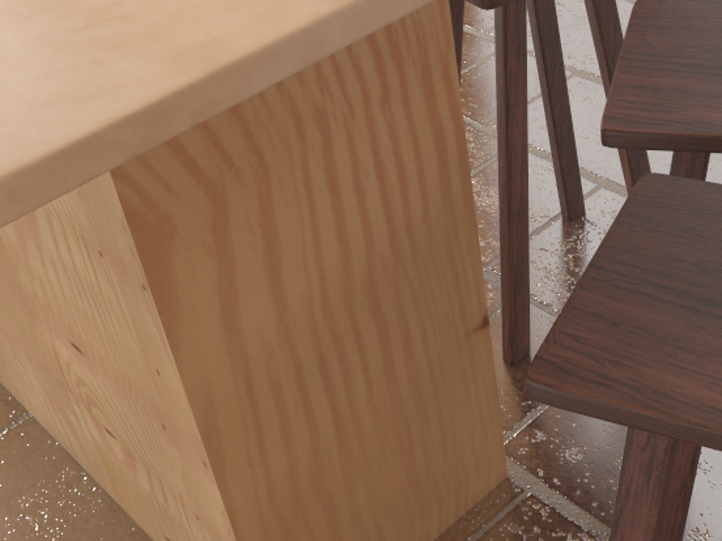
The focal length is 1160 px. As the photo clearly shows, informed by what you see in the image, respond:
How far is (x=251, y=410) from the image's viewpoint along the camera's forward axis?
65.6 inches

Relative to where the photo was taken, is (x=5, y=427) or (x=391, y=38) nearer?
(x=391, y=38)

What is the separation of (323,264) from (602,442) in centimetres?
85

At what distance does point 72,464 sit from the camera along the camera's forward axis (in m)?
2.42

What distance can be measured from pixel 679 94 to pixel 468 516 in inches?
36.9

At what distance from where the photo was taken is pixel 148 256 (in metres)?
1.44

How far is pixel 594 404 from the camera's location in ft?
3.79

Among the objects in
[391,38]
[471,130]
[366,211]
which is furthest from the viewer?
[471,130]

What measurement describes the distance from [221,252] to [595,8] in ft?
3.23

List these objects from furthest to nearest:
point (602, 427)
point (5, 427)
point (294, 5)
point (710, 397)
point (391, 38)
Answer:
1. point (5, 427)
2. point (602, 427)
3. point (391, 38)
4. point (710, 397)
5. point (294, 5)

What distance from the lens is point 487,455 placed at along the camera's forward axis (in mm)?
2120

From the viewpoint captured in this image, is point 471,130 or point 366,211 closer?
point 366,211

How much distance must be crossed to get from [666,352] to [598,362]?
2.8 inches

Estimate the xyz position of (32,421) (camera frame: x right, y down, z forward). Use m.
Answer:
(-0.68, 0.31, 2.53)

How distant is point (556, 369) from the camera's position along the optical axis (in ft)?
3.91

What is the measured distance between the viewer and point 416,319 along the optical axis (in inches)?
71.9

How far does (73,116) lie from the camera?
3.04 feet

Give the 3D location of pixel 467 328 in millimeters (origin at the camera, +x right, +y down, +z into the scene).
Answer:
(177, 96, 1924)

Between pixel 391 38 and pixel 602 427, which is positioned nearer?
pixel 391 38

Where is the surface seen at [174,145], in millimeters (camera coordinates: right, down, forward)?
(-220, -149, 1391)

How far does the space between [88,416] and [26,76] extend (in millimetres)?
1212

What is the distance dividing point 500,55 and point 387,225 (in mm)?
542

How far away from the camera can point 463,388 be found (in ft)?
6.52
